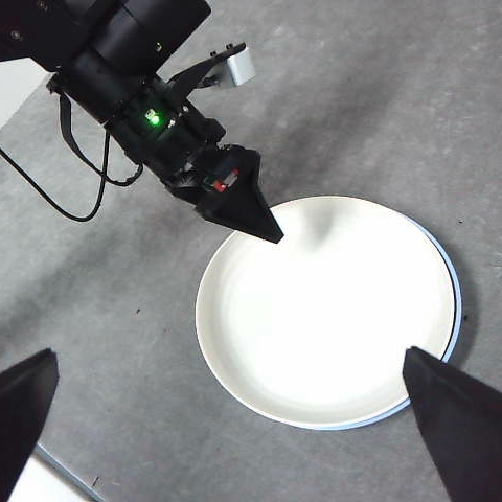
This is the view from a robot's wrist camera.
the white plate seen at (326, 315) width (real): 21.3 centimetres.
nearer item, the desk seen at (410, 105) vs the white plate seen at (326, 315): The white plate.
